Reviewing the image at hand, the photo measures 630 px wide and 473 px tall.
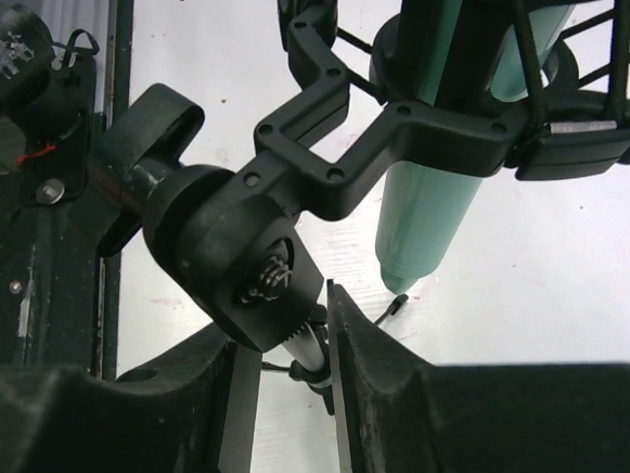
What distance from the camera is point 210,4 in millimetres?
527

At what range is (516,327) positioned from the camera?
347 millimetres

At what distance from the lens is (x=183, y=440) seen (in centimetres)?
5.4

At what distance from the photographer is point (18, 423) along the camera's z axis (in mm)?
31

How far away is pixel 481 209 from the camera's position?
38.9 centimetres

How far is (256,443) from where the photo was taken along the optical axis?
332 mm

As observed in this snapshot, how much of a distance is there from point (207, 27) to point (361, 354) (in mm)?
528

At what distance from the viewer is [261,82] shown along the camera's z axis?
18.52 inches

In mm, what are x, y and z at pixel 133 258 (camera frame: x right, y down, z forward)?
(-172, 21, 403)

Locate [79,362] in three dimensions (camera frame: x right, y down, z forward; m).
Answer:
(-0.207, 0.111, 0.370)

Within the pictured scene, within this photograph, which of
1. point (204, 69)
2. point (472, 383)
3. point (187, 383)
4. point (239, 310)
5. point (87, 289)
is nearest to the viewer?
point (472, 383)

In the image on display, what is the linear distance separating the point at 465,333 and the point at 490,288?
46 mm

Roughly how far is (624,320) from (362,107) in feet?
0.993

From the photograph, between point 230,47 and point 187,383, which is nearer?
point 187,383

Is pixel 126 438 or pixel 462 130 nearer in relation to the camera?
pixel 126 438

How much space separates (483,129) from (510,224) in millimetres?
299

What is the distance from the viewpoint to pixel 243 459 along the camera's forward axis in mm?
99
